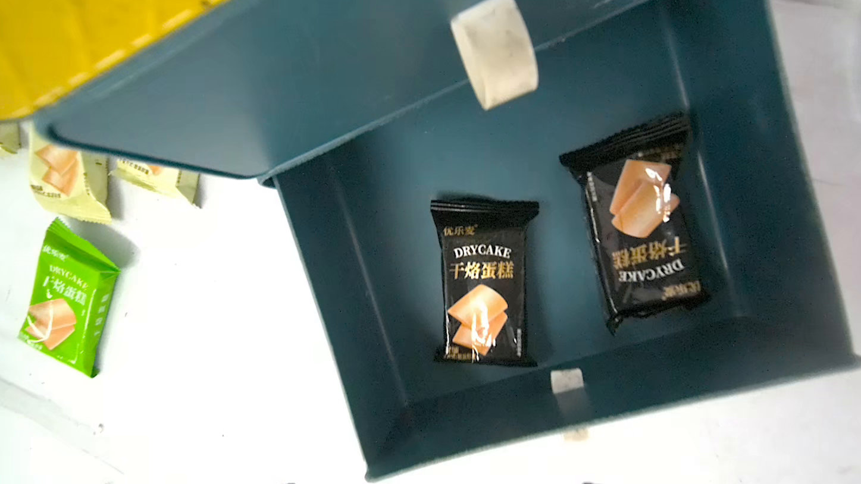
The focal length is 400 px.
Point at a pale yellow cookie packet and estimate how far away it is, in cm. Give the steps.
Location: (172, 182)
Edges: (116, 163), (196, 189)
Apparent span = √((196 - 116)² + (189 - 163)²) = 84 px
True span ≈ 5.1 cm
Distance from the camera = focal length × true span / apparent span = 400 × 5.1 / 84 = 24.3 cm
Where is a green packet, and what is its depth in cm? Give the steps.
Location: (77, 276)
Edges: (56, 358), (87, 241)
Apparent span = √((87 - 56)² + (358 - 241)²) = 121 px
True span ≈ 7.3 cm
Distance from the camera = focal length × true span / apparent span = 400 × 7.3 / 121 = 24.1 cm
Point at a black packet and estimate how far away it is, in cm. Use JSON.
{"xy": [481, 229], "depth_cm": 20.8}
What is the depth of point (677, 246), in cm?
18.4
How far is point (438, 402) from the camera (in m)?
0.221
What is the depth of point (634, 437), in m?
0.211
